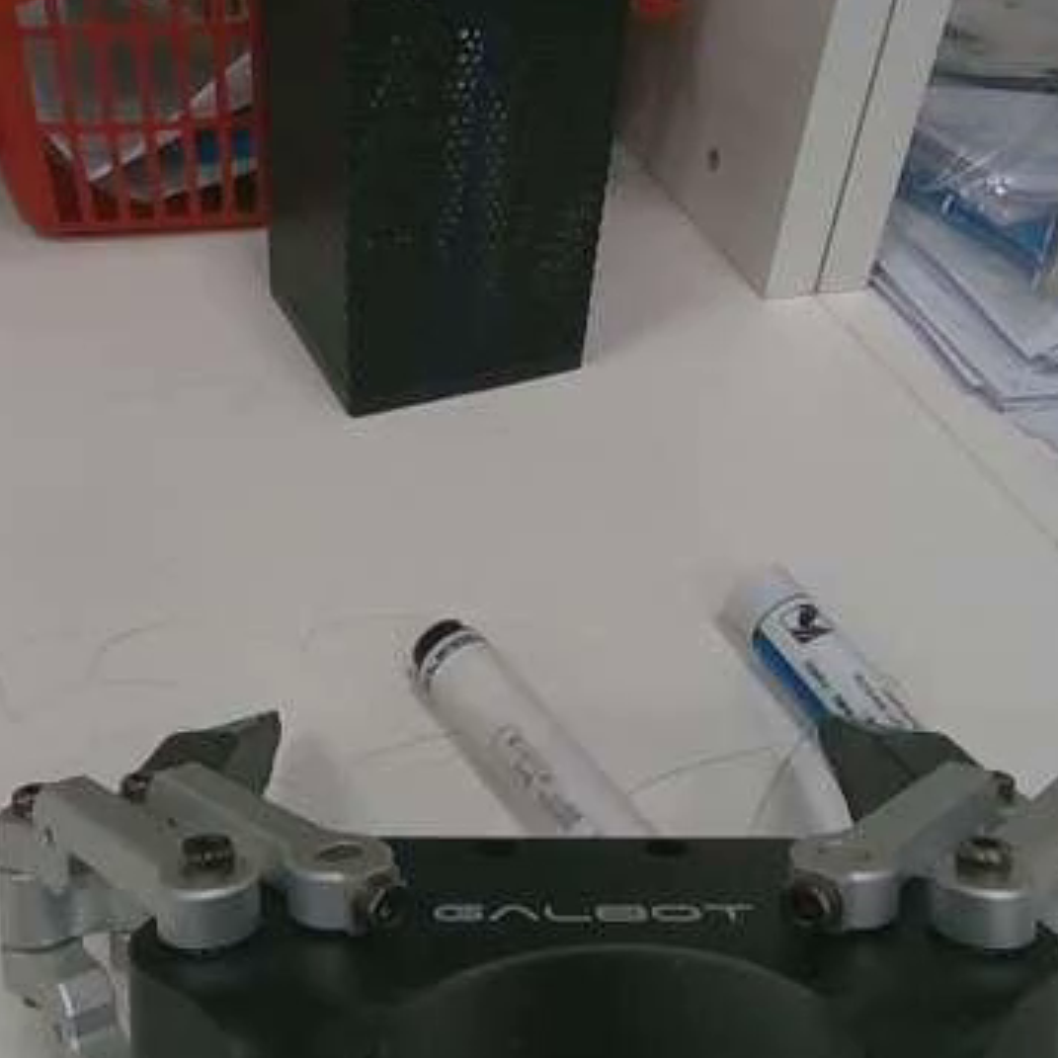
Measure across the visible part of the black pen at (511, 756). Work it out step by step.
Physical span ≈ 1.8 cm
Opposite edges: (484, 781), (554, 718)
Apparent span = √((554 − 484)² + (781 − 718)²) = 94 px
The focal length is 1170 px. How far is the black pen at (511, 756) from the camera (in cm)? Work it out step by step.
Depth = focal length × physical span / apparent span = 1170 × 1.8 / 94 = 22.4 cm
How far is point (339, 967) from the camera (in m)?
0.113
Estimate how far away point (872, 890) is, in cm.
12.1
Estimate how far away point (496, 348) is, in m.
0.317
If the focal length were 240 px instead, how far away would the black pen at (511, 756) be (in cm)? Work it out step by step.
Depth = focal length × physical span / apparent span = 240 × 1.8 / 94 = 4.6 cm
